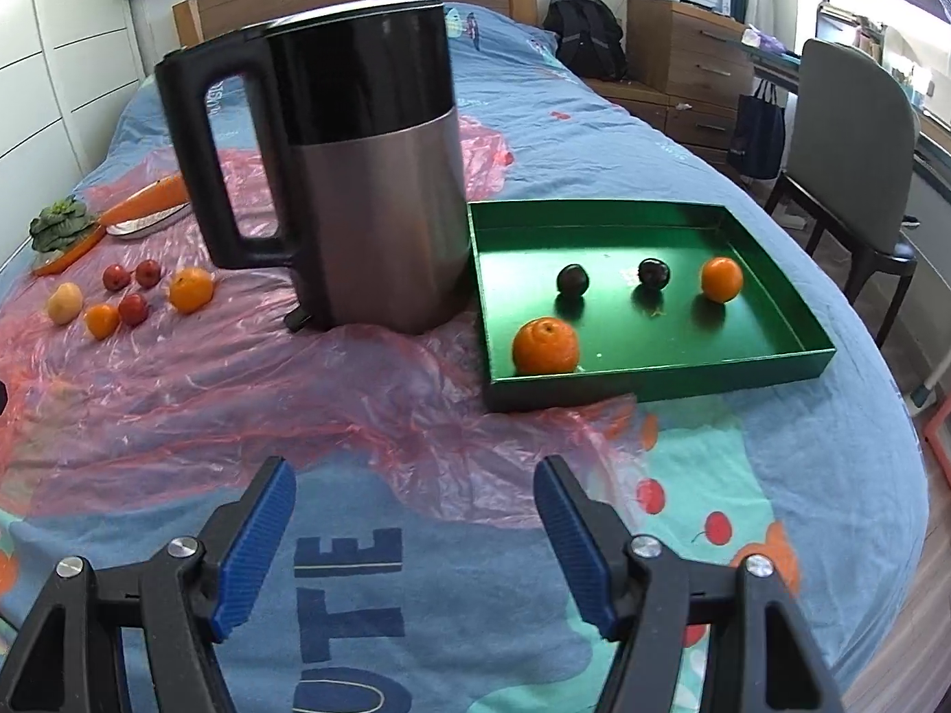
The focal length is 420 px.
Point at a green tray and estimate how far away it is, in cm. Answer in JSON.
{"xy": [680, 346], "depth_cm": 27.6}
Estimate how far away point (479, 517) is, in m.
0.206
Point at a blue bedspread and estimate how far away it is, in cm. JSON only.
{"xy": [478, 650], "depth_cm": 16.4}
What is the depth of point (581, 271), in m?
0.307
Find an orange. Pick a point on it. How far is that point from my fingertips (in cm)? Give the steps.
Where the fingertips would meet: pixel (417, 467), depth ≈ 12.9 cm
Orange: pixel (546, 344), depth ≈ 24.8 cm
Forward = object depth - fingertip depth = 24.8 - 12.9 = 11.9 cm
Right of the fingertips ≈ 8.0 cm
Down from the fingertips ≈ -4.1 cm
Distance = √(forward² + right² + down²) = √(11.9² + 8.0² + (-4.1)²) = 14.9 cm
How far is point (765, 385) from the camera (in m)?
0.236
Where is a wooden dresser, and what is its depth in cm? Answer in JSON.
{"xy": [691, 71], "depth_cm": 113.1}
